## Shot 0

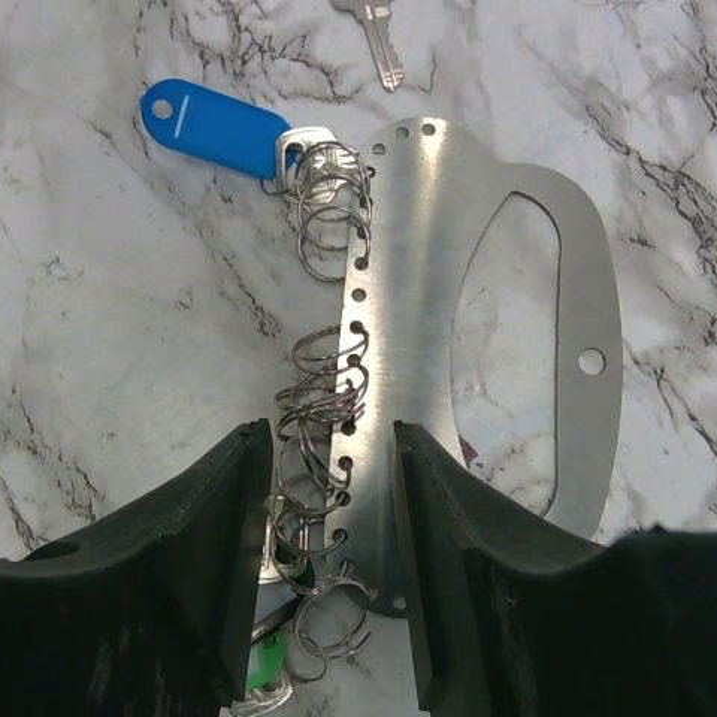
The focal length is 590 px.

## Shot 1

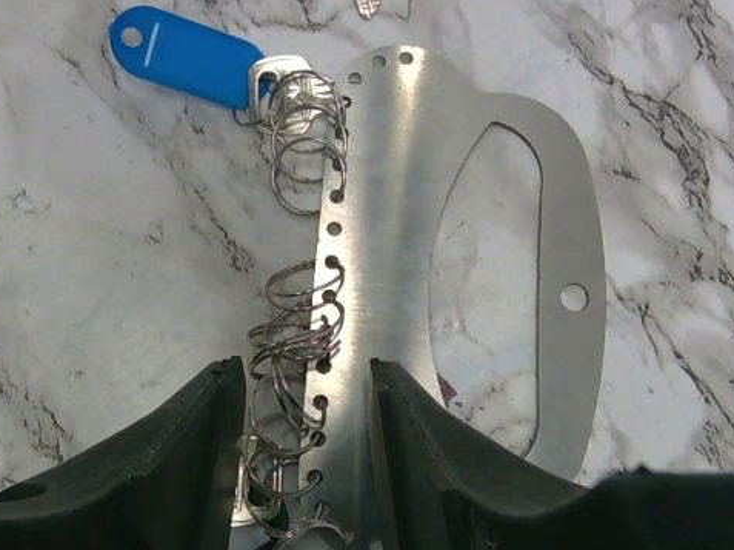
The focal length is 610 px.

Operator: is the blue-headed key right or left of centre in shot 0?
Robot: Left
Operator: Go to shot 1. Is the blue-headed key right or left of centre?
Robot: Left
